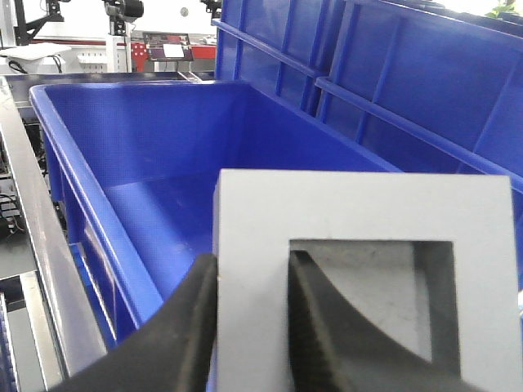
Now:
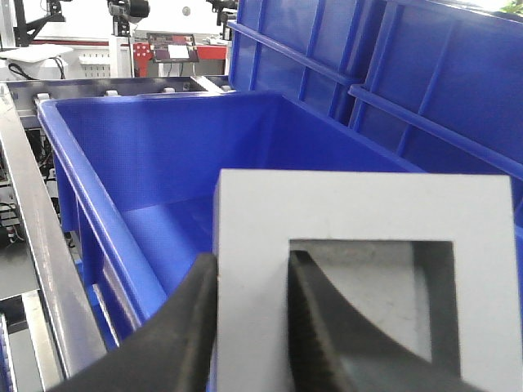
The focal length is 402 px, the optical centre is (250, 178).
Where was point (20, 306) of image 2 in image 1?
[18, 286]
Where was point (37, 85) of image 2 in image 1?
[33, 78]
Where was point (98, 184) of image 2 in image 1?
[77, 151]
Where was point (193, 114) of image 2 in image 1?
[169, 101]
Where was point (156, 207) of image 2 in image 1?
[137, 184]
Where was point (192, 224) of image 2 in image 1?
[169, 199]
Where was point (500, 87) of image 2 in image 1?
[439, 77]
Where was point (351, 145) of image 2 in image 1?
[307, 128]
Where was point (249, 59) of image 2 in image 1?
[232, 55]
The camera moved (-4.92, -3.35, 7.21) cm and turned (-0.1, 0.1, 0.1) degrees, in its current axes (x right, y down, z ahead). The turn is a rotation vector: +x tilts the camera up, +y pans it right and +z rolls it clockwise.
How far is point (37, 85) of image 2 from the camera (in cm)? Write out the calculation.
Same point in image 1: (33, 78)
Lens distortion: small
With the camera's turn undone = (33, 78) rotated by (0.1, -0.1, -0.1) degrees = (32, 78)
Shift in y = 78 - 85 = -7 px, too small to triangulate
Estimated depth: about 90.8 cm
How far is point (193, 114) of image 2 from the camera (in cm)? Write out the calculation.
Same point in image 1: (169, 101)
Lens distortion: small
With the camera's turn undone = (169, 101) rotated by (0.1, -0.1, -0.1) degrees = (168, 100)
Shift in x = 168 - 193 = -25 px
Pixels from centre = 168 - 250 = -82 px
Depth = (focal length * move right - pixels from centre * move ahead) / shift = (402 * (-4.92) - (-82) * 7.21) / (-25) = (-1977.84 - (-591.22)) / (-25) = -1386.62 / (-25) = 55.5 cm
